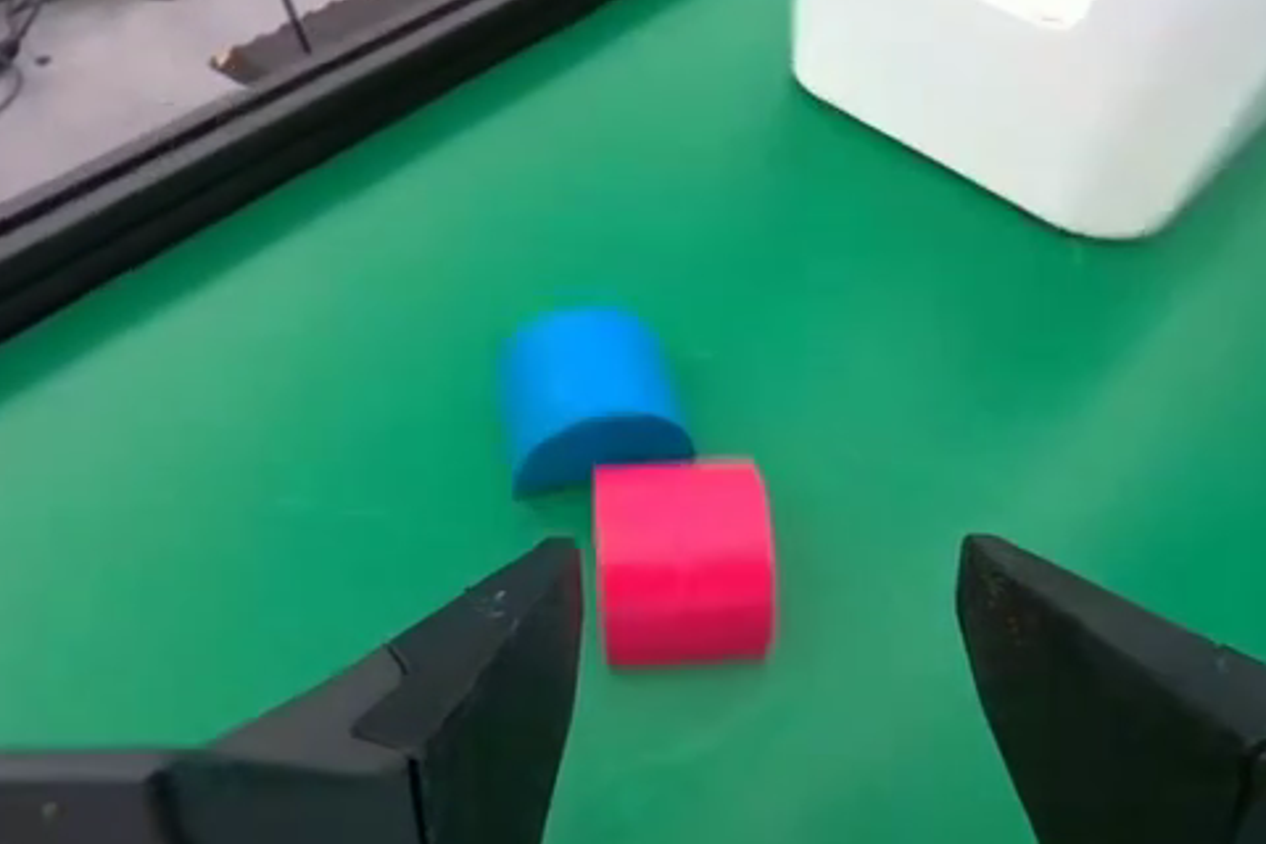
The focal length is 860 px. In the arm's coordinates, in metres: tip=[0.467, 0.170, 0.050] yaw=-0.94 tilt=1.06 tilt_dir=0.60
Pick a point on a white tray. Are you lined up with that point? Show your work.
White tray: at (1077, 64)
Spot straight below the gripper: (735, 728)
Gap right in the picture ~ 0.077 m
Gap up in the picture ~ 0.132 m
Picture right, in the arm's axes = (cos(yaw), sin(yaw)) = (cos(-0.94), sin(-0.94)) = (0.590, -0.808)
Picture up, in the arm's axes = (-sin(yaw), cos(yaw)) = (0.808, 0.590)
Move = gap right * picture right + gap up * picture up = 0.077 * (0.590, -0.808) + 0.132 * (0.808, 0.590) = (0.152, 0.016) m
Goal = tip + move = (0.467, 0.170) + (0.152, 0.016) = (0.619, 0.186) m
Distance to move = sqrt(0.152**2 + 0.016**2) = 0.153 m
Lined up (within 0.02 m)? 0.153 >= 0.02, so no
